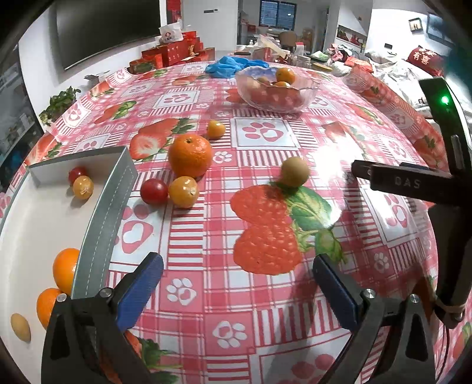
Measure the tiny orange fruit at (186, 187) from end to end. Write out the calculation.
Real size ≈ 2.3 cm
Endpoints: (174, 203), (194, 179)
Apparent size = √((194 - 174)² + (203 - 179)²) = 31 px
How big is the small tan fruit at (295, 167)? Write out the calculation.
Real size ≈ 2.6 cm
Endpoints: (293, 187), (297, 156)
Apparent size = √((297 - 293)² + (187 - 156)²) = 31 px
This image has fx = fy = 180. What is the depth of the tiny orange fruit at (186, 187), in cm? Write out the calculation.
Distance = focal length · real size / apparent size = 180 · 2.3 / 31 = 13.4 cm
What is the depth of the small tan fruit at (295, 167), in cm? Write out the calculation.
Distance = focal length · real size / apparent size = 180 · 2.6 / 31 = 15.1 cm
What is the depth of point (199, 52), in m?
2.08
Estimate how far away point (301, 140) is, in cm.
20.0
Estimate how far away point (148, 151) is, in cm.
18.3
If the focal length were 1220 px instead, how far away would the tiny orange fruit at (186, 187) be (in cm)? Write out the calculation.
Distance = focal length · real size / apparent size = 1220 · 2.3 / 31 = 90.5 cm
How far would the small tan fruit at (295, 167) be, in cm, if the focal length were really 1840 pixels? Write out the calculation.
Distance = focal length · real size / apparent size = 1840 · 2.6 / 31 = 154.3 cm
